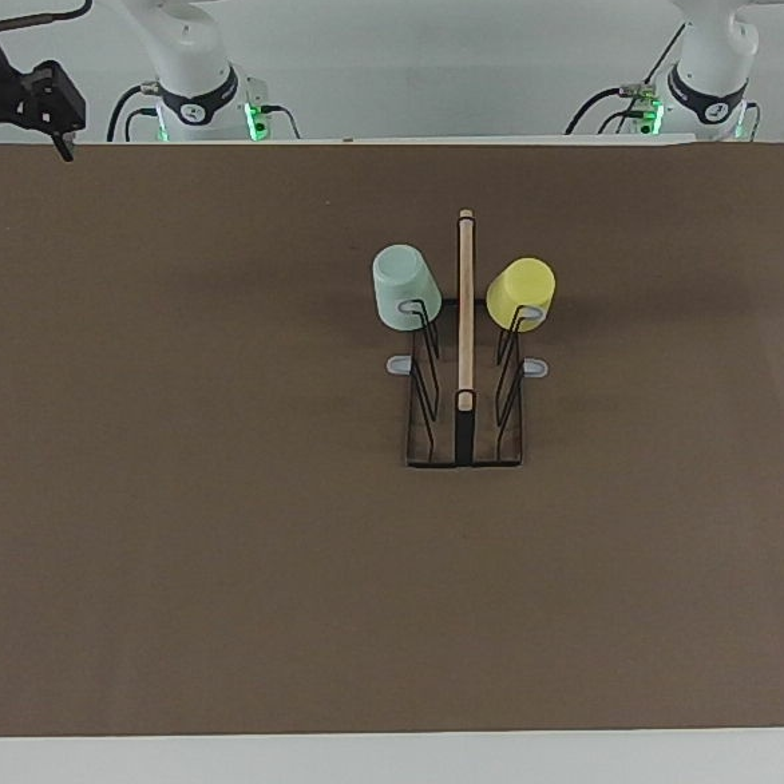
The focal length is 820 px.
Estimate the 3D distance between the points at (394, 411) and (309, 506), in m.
0.148
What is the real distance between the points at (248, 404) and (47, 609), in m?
0.293
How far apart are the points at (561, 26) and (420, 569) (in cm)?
134.0
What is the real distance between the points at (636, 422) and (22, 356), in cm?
75.6
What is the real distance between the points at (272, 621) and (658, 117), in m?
0.991
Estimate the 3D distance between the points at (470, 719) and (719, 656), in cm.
25.8
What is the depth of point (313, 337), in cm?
104.0
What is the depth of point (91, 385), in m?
0.992
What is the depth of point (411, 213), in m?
1.167
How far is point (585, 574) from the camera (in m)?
0.876
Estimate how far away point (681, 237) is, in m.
1.148
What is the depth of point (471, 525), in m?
0.902
